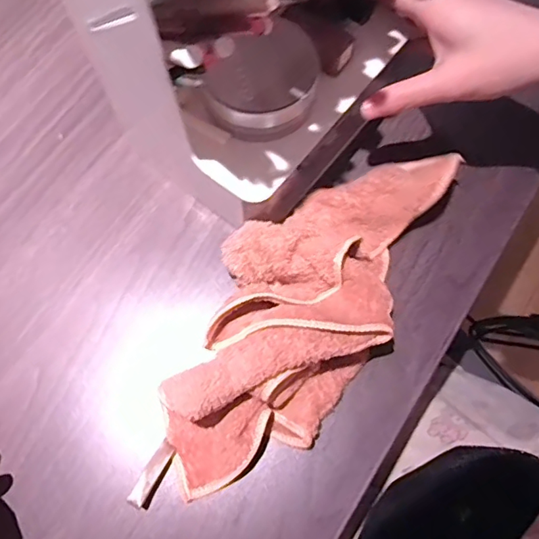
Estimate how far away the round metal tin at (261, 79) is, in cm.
33.3
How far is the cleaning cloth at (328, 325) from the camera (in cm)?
33.4
